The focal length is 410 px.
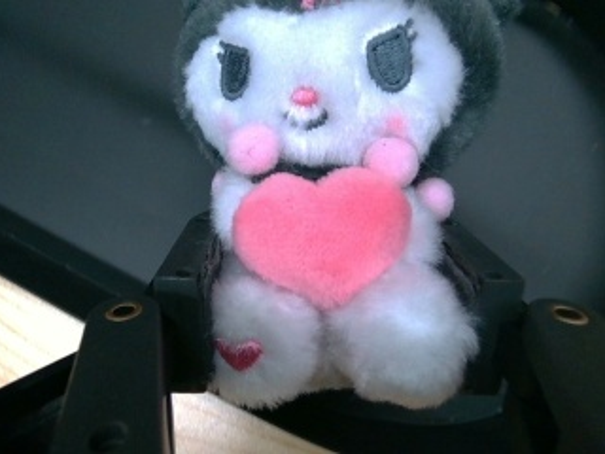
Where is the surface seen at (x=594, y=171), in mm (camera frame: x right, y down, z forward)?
(91, -17, 131)

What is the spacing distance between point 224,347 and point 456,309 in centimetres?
4.3

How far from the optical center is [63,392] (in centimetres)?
6.4

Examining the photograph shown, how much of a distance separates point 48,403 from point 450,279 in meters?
0.08

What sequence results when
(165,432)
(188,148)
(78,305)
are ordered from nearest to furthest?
(165,432)
(78,305)
(188,148)

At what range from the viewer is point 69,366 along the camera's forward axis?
6.5 cm

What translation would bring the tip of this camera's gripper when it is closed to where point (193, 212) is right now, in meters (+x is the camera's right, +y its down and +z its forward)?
(-0.040, -0.011, 0.021)

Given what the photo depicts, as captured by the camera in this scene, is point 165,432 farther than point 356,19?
No

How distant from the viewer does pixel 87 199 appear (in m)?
0.14

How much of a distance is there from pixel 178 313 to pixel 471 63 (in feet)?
0.23

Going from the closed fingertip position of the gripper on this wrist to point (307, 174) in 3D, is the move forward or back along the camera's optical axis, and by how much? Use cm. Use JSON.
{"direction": "back", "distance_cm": 3.7}

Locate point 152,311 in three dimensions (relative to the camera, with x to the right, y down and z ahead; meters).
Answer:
(-0.026, 0.015, 0.070)

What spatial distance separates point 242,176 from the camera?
7.8cm

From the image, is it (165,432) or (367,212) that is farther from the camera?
(367,212)

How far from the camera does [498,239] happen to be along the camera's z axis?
0.13 meters

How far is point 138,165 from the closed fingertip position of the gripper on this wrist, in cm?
7.0

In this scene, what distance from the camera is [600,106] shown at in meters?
0.13

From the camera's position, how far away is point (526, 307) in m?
0.07

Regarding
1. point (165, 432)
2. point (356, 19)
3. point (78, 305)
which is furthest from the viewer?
point (78, 305)

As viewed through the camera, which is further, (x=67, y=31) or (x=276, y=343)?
(x=67, y=31)

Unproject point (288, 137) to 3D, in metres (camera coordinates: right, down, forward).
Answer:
(-0.003, -0.016, 0.074)

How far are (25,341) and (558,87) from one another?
194 millimetres

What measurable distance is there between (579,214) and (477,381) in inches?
3.14

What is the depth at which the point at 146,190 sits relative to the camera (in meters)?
0.14

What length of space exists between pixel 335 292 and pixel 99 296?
88 mm

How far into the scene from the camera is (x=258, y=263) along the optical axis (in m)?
0.07

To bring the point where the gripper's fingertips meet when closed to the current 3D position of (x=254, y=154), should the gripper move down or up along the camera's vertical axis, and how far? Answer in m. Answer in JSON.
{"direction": "up", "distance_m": 0.019}
